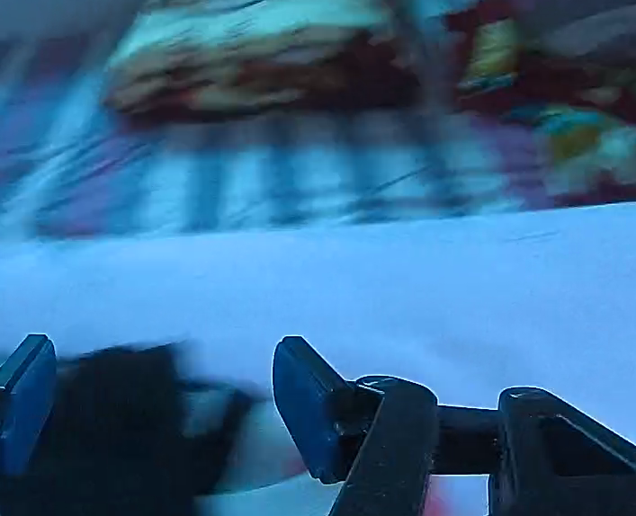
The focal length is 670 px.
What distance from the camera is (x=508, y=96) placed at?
0.990 m

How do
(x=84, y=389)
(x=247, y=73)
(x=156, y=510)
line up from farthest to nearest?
(x=247, y=73)
(x=84, y=389)
(x=156, y=510)

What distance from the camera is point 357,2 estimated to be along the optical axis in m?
1.058

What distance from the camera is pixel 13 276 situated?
0.272m

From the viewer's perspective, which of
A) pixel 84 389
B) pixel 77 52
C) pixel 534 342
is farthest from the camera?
pixel 77 52

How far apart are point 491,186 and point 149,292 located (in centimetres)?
65.5

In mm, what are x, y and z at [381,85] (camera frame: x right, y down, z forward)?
(103, -257, 999)

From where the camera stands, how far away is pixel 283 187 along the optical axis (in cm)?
85.7

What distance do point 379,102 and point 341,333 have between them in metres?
0.812

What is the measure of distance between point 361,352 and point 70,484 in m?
0.109

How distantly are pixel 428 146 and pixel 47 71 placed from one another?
807mm

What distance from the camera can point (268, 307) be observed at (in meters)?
0.259

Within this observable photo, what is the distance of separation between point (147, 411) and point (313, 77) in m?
0.845

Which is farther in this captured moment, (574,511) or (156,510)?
(156,510)

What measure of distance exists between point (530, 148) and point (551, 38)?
221 mm

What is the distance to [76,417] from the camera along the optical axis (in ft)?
0.655

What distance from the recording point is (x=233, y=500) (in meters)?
0.178

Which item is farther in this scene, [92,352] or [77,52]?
[77,52]

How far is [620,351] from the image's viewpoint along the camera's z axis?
0.236 meters

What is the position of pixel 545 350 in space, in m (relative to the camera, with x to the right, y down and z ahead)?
(0.085, 0.035, 0.238)

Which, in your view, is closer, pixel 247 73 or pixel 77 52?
pixel 247 73

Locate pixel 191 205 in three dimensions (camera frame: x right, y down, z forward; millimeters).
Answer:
(-159, -66, 834)

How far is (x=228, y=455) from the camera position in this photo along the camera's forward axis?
0.192 m
